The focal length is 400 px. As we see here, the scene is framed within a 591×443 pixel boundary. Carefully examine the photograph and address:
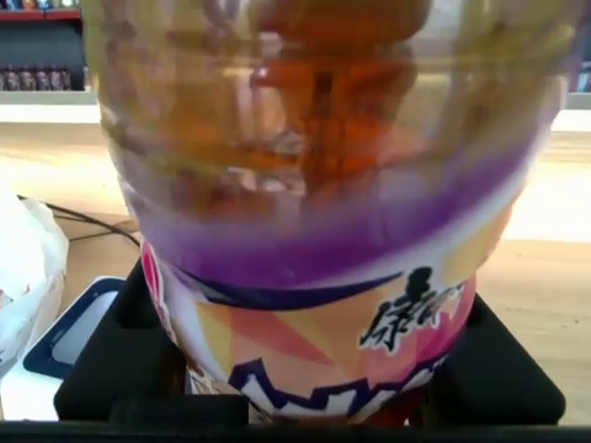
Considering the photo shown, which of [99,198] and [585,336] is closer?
[585,336]

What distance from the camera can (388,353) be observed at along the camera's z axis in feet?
0.219

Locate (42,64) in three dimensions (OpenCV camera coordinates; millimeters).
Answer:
(-1152, -718, 1734)

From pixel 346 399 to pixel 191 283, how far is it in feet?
0.106

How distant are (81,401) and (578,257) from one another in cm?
55.5

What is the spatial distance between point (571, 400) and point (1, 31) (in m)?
2.220

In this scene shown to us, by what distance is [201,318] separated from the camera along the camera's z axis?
0.066 meters

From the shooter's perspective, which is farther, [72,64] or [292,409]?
[72,64]

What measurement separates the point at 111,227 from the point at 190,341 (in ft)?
1.704

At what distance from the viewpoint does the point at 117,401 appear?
62 mm

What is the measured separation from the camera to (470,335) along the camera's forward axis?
82mm

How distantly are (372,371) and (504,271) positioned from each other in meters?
0.446

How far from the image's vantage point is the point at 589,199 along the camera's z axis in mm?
493

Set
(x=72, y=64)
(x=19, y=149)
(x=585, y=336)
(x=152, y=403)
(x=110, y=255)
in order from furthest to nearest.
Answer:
(x=72, y=64), (x=19, y=149), (x=110, y=255), (x=585, y=336), (x=152, y=403)

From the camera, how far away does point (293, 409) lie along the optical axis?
6.8cm

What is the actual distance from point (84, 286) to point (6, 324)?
118mm

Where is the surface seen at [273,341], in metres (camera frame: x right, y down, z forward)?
(-0.003, 0.019, 0.063)

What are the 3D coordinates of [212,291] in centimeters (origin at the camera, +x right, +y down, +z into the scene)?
(-1.3, 1.1, 6.2)

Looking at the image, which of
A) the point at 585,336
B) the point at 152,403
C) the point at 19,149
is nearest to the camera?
the point at 152,403

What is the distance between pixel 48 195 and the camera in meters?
0.576

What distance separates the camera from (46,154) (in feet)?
1.800

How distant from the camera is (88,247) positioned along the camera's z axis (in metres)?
0.488
